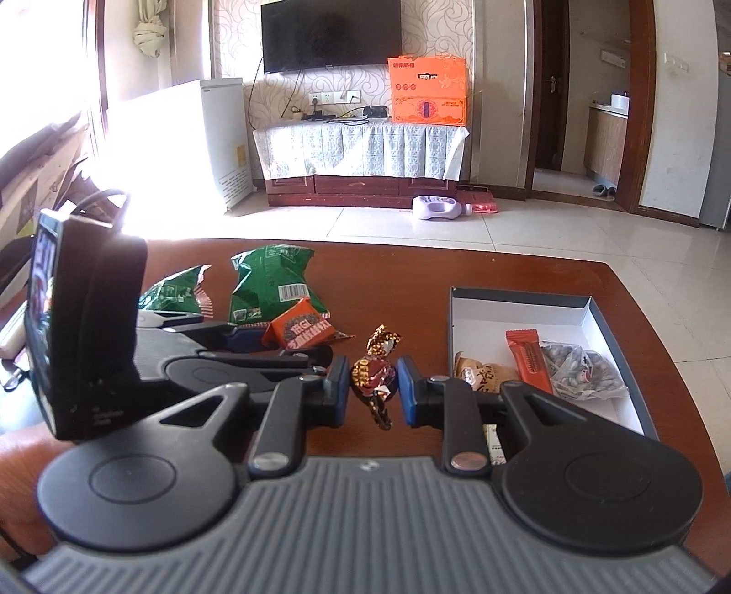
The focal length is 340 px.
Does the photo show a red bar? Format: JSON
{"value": true}

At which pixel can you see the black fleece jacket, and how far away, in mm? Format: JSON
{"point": null, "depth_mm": null}

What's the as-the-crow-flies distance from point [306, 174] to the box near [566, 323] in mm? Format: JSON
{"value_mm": 1798}

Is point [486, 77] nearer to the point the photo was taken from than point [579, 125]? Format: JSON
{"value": true}

